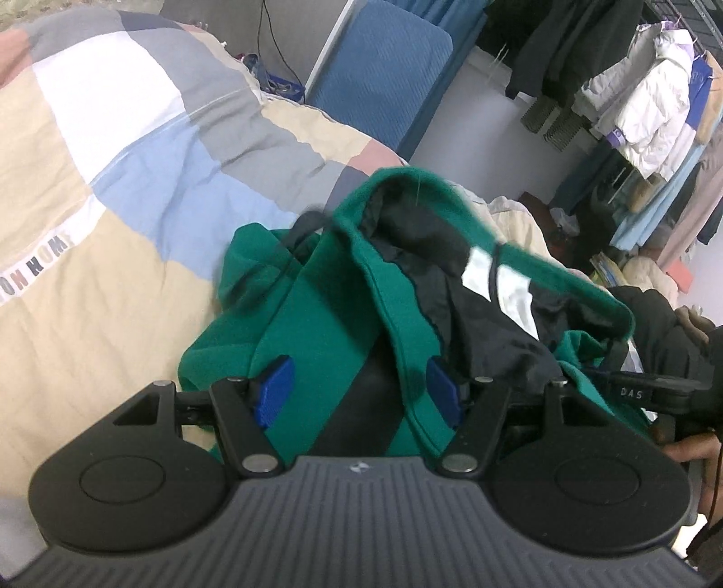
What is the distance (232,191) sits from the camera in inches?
14.44

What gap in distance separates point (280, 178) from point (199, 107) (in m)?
0.153

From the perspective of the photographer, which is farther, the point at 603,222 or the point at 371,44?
the point at 603,222

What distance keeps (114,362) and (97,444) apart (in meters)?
0.174

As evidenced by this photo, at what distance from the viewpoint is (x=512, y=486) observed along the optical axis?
49mm

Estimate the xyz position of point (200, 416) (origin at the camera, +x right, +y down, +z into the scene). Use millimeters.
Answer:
(-47, 39, 85)

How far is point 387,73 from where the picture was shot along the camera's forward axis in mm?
1049

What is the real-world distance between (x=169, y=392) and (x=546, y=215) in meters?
2.362

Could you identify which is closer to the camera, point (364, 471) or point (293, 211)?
point (364, 471)

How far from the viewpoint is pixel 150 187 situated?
29.0 cm

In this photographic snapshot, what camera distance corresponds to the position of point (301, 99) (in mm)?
1093

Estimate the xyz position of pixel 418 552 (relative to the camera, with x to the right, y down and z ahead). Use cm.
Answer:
(0.9, 4.1, 3.9)

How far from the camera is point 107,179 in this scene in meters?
0.254

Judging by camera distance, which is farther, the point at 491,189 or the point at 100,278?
the point at 491,189

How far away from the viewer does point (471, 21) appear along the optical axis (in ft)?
4.842

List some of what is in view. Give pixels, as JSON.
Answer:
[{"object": "green jacket", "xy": [325, 317]}]

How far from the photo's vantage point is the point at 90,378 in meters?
0.164

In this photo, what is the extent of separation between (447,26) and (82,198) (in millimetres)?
2083
